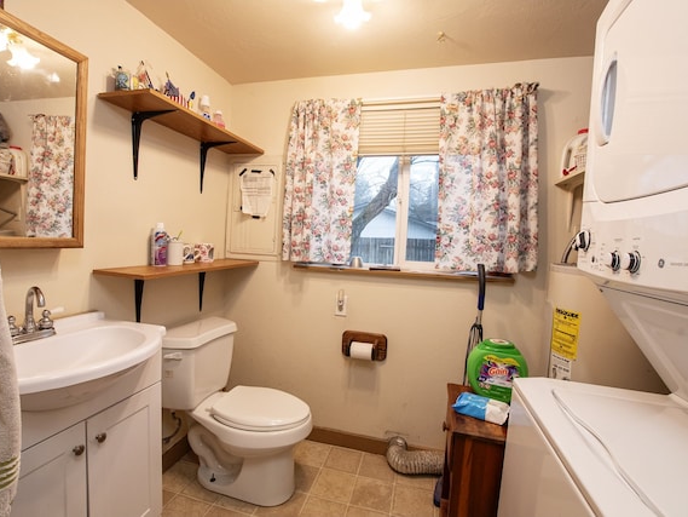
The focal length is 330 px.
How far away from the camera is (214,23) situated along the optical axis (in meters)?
1.61

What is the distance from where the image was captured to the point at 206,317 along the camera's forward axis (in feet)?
6.94

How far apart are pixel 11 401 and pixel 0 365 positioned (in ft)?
0.23

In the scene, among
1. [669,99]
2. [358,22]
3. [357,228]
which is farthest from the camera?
[357,228]

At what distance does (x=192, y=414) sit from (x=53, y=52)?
63.8 inches

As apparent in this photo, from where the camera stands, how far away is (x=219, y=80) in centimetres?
213

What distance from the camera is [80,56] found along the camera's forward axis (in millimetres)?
1225

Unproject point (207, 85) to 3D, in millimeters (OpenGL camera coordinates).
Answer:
(-851, 1072, -2021)

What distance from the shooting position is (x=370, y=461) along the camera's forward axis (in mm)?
2019

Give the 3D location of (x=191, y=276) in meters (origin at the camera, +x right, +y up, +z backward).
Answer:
(-0.94, -0.11, -2.00)

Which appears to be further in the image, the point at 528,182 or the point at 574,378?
the point at 528,182

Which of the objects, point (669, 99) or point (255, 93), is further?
point (255, 93)

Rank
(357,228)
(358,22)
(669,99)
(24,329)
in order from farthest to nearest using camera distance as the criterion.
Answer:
(357,228)
(358,22)
(24,329)
(669,99)

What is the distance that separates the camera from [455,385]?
172cm

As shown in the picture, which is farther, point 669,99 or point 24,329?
point 24,329

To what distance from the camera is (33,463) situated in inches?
35.7

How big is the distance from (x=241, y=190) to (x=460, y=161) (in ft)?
4.65

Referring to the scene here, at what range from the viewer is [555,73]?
72.9 inches

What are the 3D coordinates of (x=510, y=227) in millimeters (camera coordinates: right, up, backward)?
(878, 167, -1796)

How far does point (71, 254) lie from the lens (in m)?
1.30

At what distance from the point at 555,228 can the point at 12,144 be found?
2.40 m

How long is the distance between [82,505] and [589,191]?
1.81 metres

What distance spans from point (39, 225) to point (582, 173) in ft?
7.30
